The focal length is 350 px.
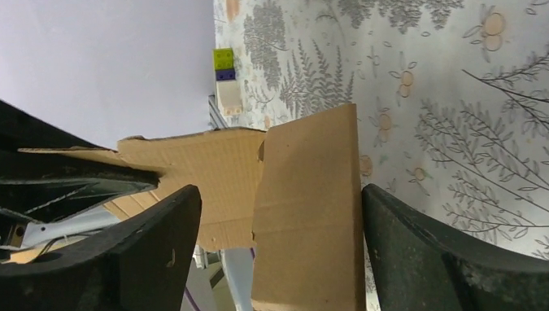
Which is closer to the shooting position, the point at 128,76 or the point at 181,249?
the point at 181,249

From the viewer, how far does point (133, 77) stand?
758 mm

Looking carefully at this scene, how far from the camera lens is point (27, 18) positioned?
640 mm

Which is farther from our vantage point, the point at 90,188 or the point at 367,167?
the point at 367,167

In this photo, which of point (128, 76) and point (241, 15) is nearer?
point (241, 15)

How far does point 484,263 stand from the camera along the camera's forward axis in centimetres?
6.2

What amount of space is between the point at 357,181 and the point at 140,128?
29.95 inches

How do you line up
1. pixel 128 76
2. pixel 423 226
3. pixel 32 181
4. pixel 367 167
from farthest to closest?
1. pixel 128 76
2. pixel 367 167
3. pixel 32 181
4. pixel 423 226

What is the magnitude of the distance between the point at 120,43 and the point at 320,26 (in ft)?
1.85

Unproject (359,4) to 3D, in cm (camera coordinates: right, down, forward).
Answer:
(5.9, -10.4, 23.7)

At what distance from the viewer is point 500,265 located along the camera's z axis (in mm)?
60

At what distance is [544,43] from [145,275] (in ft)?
0.54

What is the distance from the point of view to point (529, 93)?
5.61 inches

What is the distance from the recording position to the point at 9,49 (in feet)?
2.14

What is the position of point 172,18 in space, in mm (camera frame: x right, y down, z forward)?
(-213, -285, 726)

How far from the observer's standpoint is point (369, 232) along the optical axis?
13.2 centimetres

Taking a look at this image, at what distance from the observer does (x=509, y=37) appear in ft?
0.48

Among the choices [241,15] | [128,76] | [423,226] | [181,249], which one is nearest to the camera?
[423,226]

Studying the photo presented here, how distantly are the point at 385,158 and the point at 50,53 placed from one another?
2.301 feet

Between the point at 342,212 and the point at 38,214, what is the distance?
0.20 metres

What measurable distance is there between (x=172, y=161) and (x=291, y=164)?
0.10 m

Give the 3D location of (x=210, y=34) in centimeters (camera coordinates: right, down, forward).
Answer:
(-14.1, -26.6, 76.9)

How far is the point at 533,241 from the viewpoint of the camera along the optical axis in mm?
153
